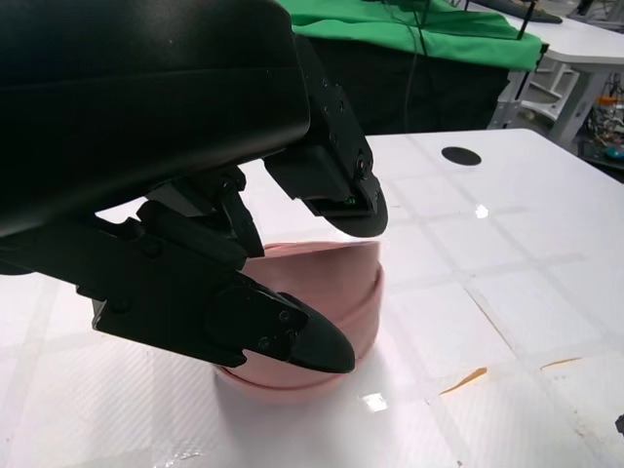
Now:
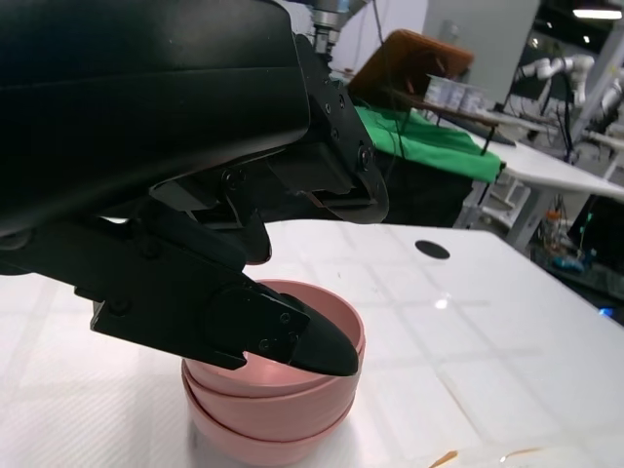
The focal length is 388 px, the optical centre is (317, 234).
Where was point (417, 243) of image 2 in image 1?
[444, 150]
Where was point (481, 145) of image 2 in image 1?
[518, 28]
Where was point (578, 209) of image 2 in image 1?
out of view
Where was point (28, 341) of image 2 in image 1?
[49, 295]
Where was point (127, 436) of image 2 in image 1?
[151, 377]
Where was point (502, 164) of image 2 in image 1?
[544, 46]
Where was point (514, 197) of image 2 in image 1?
[560, 86]
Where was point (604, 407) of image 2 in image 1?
out of view
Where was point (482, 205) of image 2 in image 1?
[520, 98]
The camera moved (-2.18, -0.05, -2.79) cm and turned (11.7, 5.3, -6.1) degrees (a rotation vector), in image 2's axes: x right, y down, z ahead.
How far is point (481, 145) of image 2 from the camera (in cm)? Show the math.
In image 1: (518, 28)
Lens distortion: small
Corrected for the turn = (518, 28) rotated by (-11.7, -5.3, 6.1) degrees = (476, 144)
Shift in x = 476 - 481 = -5 px, too small to triangulate
Depth ≈ 107.4 cm
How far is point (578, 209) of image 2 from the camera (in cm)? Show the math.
In image 1: out of view, so can't triangulate
Depth ≈ 272.5 cm
